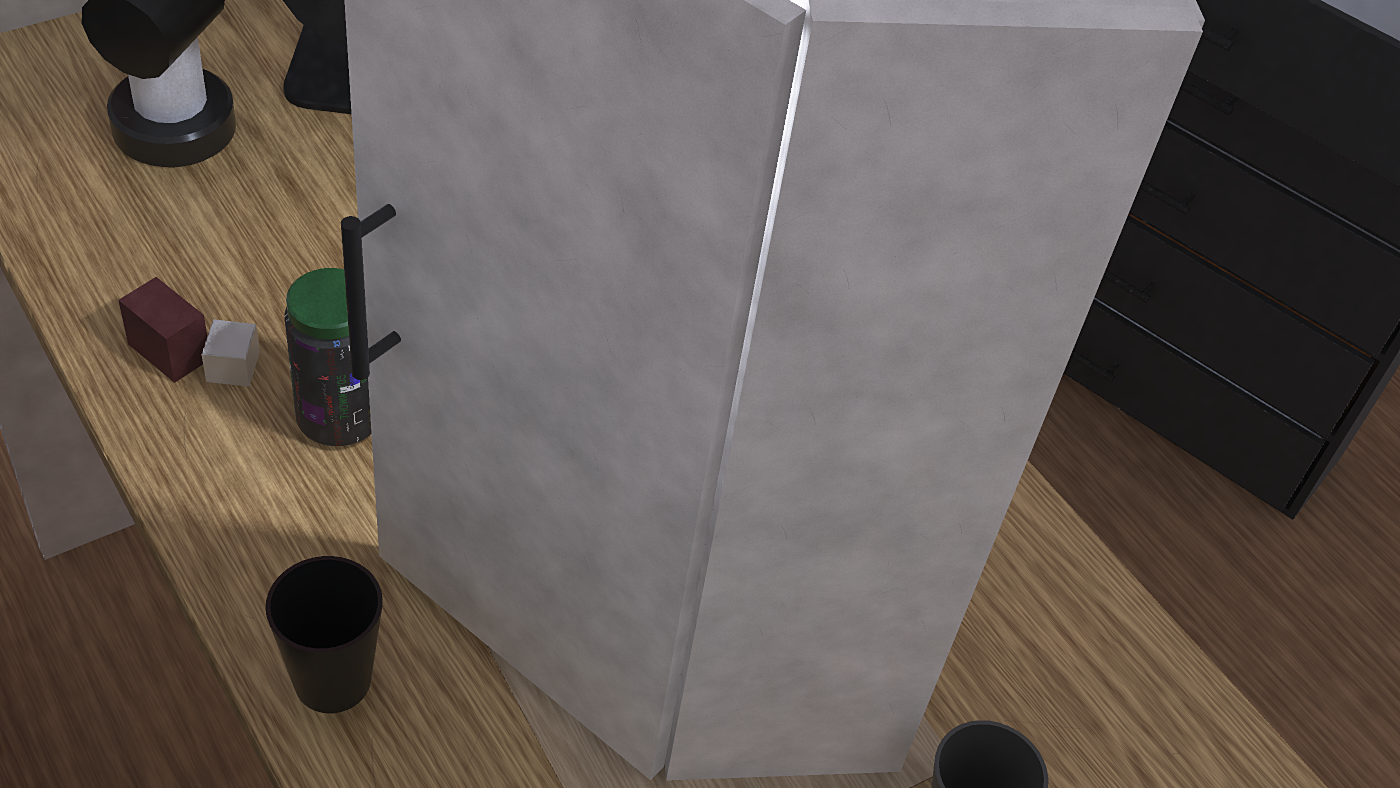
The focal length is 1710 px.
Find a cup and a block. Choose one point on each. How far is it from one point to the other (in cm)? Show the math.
Cup: pixel (326, 619), depth ≈ 118.5 cm
Block: pixel (164, 328), depth ≈ 131.8 cm
Offset across the image ≈ 25.8 cm
Depth offset = 131.8 − 118.5 = 13.3 cm
Distance = √(offset across the image² + depth offset²) = √(25.8² + 13.3²) = 29.0 cm
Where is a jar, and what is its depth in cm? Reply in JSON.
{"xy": [324, 361], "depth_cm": 124.2}
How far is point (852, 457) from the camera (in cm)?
90.9
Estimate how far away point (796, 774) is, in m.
1.182
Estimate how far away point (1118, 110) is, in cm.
73.7
